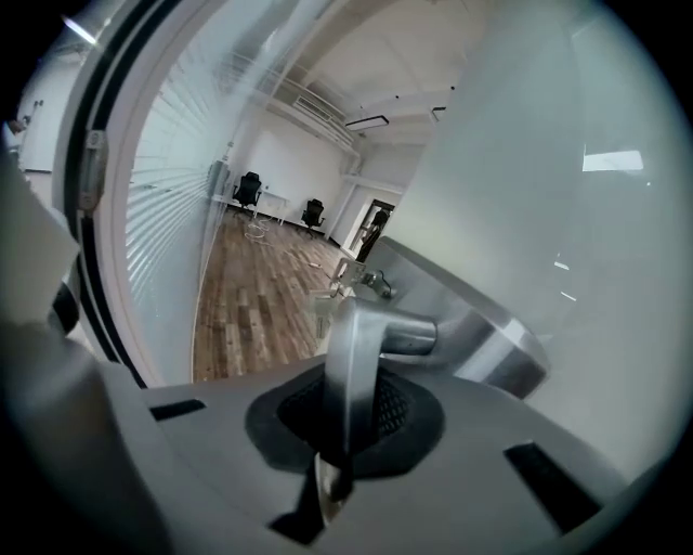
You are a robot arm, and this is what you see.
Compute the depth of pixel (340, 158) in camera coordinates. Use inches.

Roughly 176.8 inches.

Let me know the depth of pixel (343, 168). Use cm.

468.4 centimeters.

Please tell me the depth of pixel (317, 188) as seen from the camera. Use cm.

About 465.8 centimeters from the camera.

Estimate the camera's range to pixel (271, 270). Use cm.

Close to 208.9 centimeters.

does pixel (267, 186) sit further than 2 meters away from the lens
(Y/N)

Y

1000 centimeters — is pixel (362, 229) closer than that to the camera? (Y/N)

Y

